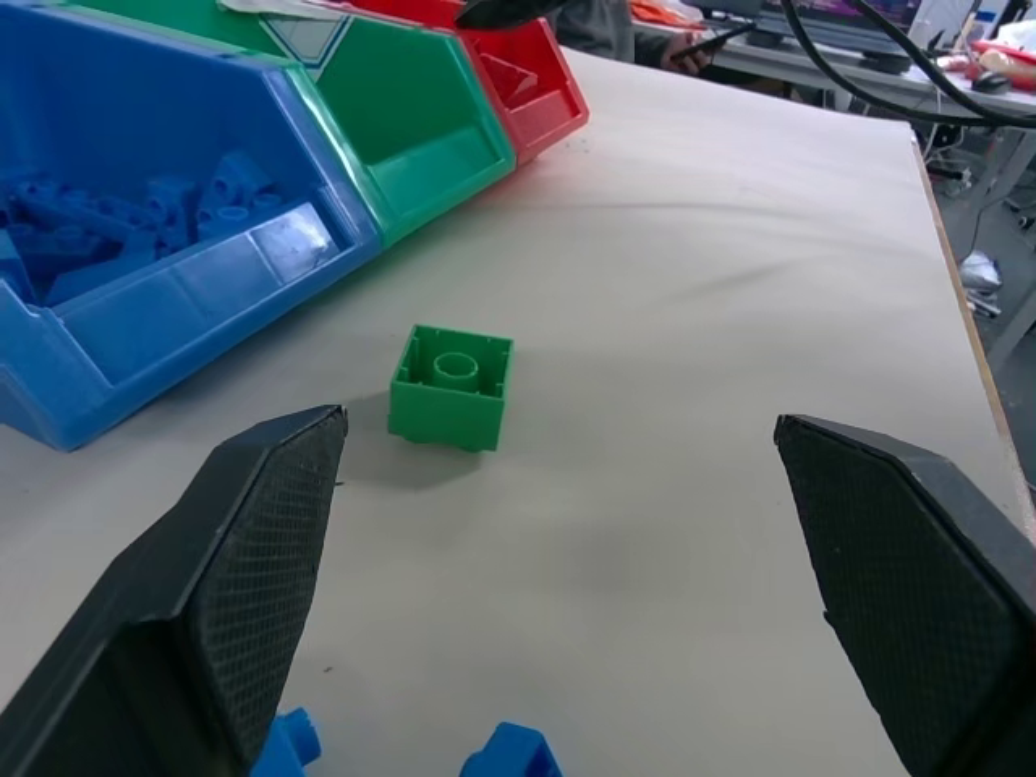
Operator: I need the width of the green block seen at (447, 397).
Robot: About 33 millimetres.
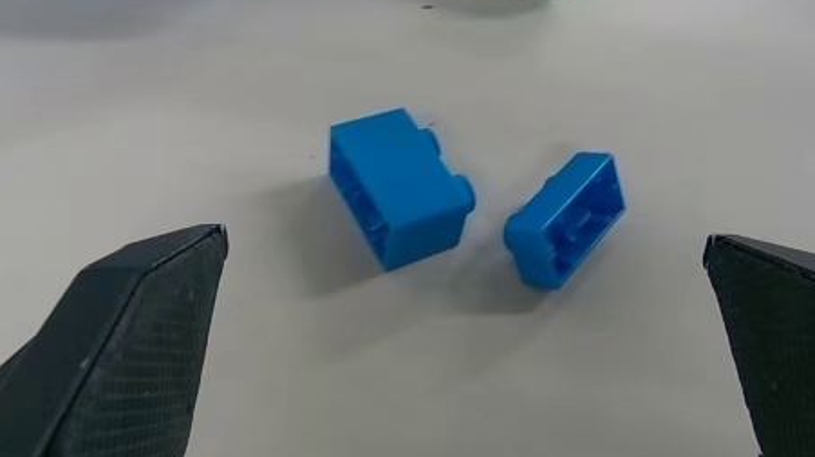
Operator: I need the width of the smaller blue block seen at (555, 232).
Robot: About 18 millimetres.
